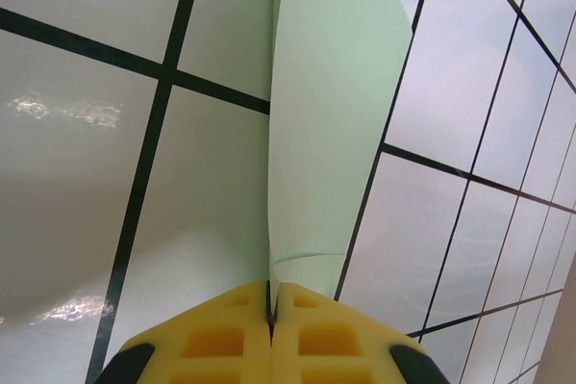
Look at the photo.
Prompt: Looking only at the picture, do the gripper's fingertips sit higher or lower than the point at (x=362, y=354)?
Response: higher

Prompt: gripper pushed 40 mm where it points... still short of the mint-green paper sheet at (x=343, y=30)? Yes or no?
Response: yes

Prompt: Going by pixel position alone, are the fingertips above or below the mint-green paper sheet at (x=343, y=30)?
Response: below

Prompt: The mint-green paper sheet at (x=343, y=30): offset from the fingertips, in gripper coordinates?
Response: 2.6 cm right / 5.4 cm up / 7.3 cm forward

